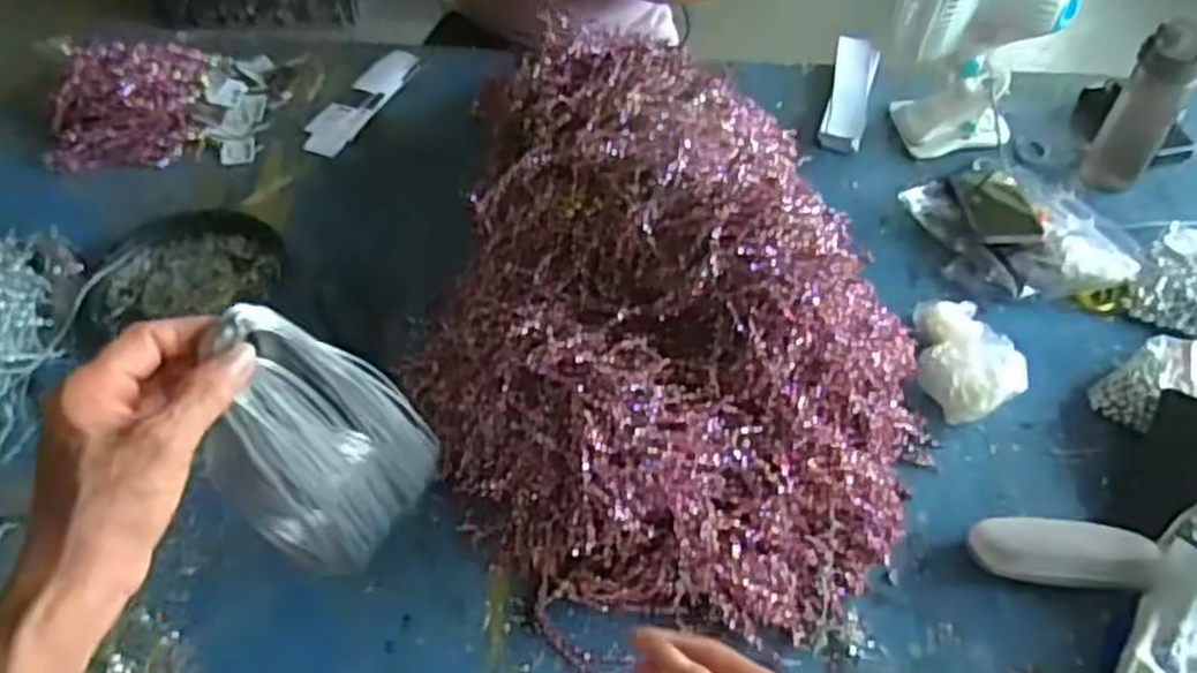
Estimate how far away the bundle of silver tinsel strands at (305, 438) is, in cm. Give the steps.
Opposite edges: (206, 341), (414, 507)
Actual span: about 13.8 cm
Span in pixels = sqrt((414 - 206)^2 + (507 - 341)^2) = 266 px
Focal length: about 870 px
Distance = focal length * actual span / span in pixels = 870 * 13.8 / 266 = 45.1 cm
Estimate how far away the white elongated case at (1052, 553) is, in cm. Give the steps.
Opposite edges: (966, 543), (1158, 563)
Actual span: about 17.5 cm
Span in pixels = sqrt((1158 - 966)^2 + (563 - 543)^2) = 193 px
Distance = focal length * actual span / span in pixels = 870 * 17.5 / 193 = 78.9 cm
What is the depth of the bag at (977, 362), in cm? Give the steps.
Opposite edges: (967, 301), (967, 423)
Actual span: about 12.9 cm
Span in pixels = 423 - 301 = 122 px
Distance = focal length * actual span / span in pixels = 870 * 12.9 / 122 = 92.0 cm
